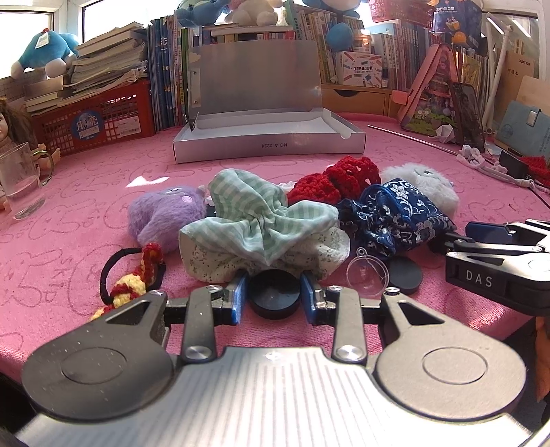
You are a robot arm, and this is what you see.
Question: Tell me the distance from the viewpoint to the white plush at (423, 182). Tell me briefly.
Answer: Approximately 22.2 cm.

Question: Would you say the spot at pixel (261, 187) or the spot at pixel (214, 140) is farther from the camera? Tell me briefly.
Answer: That's the spot at pixel (214, 140).

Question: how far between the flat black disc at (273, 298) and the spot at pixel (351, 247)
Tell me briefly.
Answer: It comes to 7.0 cm.

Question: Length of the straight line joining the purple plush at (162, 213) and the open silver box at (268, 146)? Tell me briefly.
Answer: About 22.0 cm apart.

